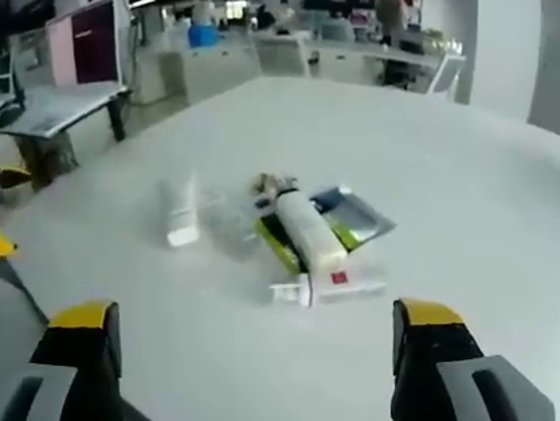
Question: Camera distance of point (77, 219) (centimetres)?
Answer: 38.8

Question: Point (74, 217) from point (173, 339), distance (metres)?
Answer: 0.305

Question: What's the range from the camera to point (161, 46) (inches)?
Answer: 111.5

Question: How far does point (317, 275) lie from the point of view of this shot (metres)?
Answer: 0.281

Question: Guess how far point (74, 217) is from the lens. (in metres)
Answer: 0.392

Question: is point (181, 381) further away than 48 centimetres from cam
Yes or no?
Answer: no

